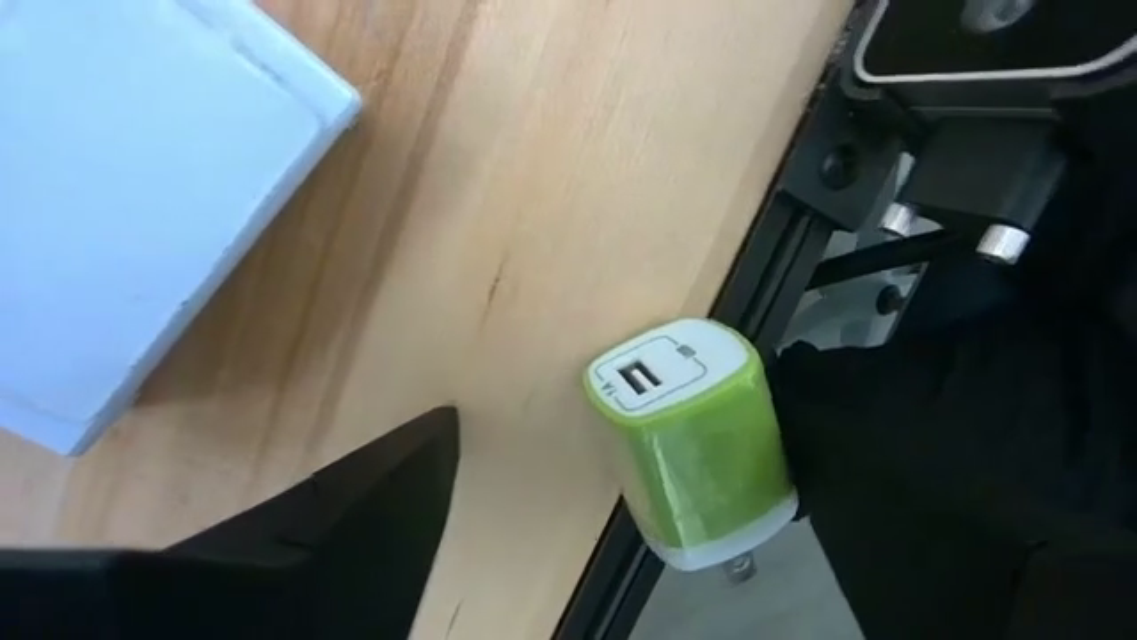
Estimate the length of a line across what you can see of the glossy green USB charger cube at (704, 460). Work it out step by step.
Real size ≈ 4.2 cm
Opposite edges: (654, 327), (740, 553)
Apparent size = √((740 - 654)² + (553 - 327)²) = 242 px
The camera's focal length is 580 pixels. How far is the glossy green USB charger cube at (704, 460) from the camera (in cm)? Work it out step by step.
Distance = focal length · real size / apparent size = 580 · 4.2 / 242 = 10.1 cm
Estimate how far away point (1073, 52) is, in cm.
7.3
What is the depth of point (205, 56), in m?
0.06
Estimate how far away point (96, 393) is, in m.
0.07
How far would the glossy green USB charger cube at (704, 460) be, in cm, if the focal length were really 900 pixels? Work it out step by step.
Distance = focal length · real size / apparent size = 900 · 4.2 / 242 = 15.6 cm
